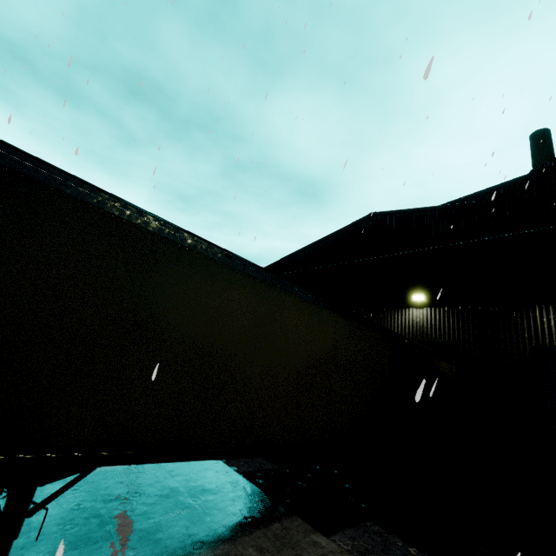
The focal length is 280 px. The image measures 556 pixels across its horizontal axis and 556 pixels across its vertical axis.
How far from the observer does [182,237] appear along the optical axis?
3787mm

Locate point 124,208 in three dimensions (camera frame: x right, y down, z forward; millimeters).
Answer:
(-1870, -853, 3391)

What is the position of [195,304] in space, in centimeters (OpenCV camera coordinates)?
(-114, 36, 382)

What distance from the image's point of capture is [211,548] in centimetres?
355

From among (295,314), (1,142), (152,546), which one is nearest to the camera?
(1,142)

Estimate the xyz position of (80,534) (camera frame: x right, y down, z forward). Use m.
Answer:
(-2.49, 3.24, 3.51)

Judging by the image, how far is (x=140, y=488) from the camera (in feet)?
15.5

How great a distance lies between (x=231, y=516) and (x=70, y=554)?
6.70 ft

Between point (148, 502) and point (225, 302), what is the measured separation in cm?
339

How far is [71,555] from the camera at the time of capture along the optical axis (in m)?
3.17

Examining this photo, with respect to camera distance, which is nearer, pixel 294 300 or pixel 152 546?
pixel 152 546

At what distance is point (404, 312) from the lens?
497 inches

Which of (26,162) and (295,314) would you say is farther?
(295,314)

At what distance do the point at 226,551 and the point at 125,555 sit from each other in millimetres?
1186

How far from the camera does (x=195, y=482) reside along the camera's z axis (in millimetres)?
5145

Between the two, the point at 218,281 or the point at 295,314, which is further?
the point at 295,314

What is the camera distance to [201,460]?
3.64 metres

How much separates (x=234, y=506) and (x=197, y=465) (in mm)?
1680

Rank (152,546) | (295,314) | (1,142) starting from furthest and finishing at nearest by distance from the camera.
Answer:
1. (295,314)
2. (152,546)
3. (1,142)

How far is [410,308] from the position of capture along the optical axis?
1247 cm

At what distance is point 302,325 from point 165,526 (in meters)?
3.53

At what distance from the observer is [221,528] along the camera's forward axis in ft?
13.0

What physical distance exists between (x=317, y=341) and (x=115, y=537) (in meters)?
3.98
